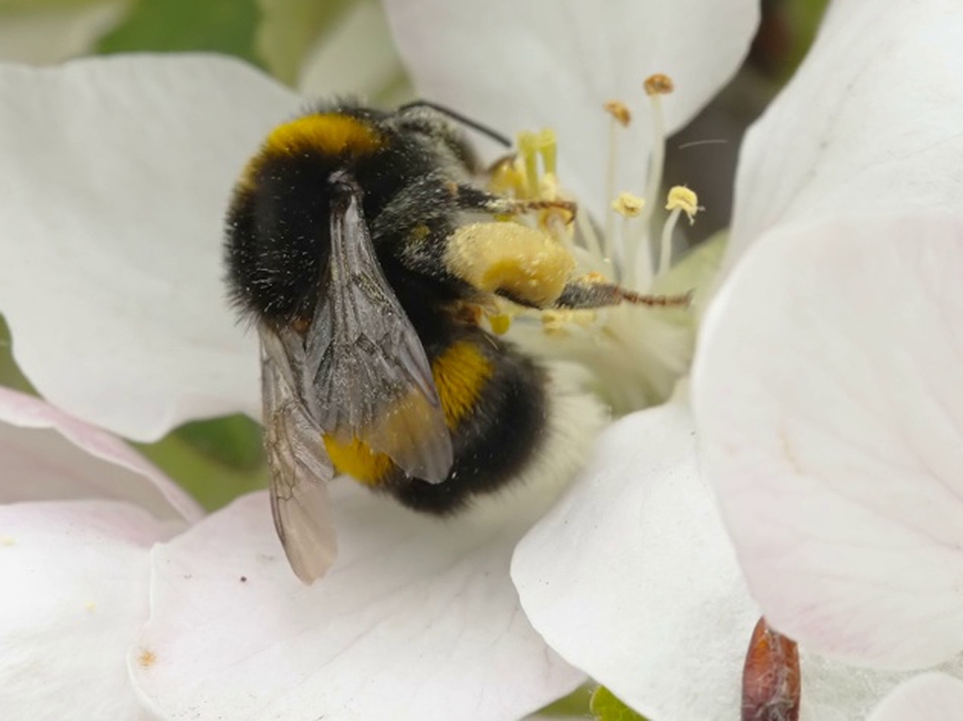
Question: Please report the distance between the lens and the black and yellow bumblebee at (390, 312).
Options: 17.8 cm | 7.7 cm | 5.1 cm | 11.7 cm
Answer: 11.7 cm

